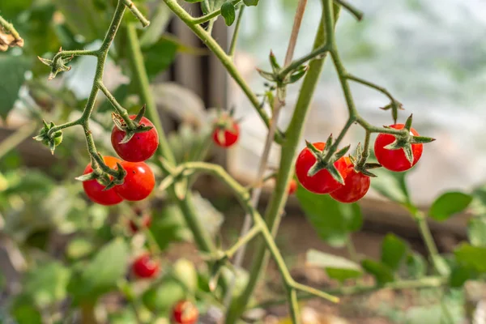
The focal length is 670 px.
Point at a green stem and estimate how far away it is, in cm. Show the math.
Position in the image: (282, 175)
Endpoints: (236, 321), (323, 12)
Span in pixels = sqrt((323 - 236)**2 + (321 - 12)**2) = 321 px
Physical span ~ 16.8 cm
Distance from the camera = focal length * physical span / span in pixels = 670 * 16.8 / 321 = 35.1 cm
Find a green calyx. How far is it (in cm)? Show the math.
Position in the image: (326, 159)
Endpoints: (307, 141), (343, 184)
Span in pixels = sqrt((343 - 307)**2 + (184 - 141)**2) = 56 px
Physical span ~ 2.2 cm
Distance from the camera = focal length * physical span / span in pixels = 670 * 2.2 / 56 = 26.3 cm
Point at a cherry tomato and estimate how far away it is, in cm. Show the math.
Position in the image: (321, 176)
Endpoints: (297, 157), (338, 187)
Span in pixels = sqrt((338 - 297)**2 + (187 - 157)**2) = 51 px
Physical span ~ 2.1 cm
Distance from the camera = focal length * physical span / span in pixels = 670 * 2.1 / 51 = 27.6 cm
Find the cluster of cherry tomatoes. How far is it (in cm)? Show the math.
Position in the image: (349, 172)
Endpoints: (300, 182), (422, 148)
Span in pixels = sqrt((422 - 300)**2 + (182 - 148)**2) = 127 px
Physical span ~ 5.2 cm
Distance from the camera = focal length * physical span / span in pixels = 670 * 5.2 / 127 = 27.4 cm
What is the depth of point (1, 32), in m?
0.256
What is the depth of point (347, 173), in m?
0.279
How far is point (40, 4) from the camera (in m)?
0.466
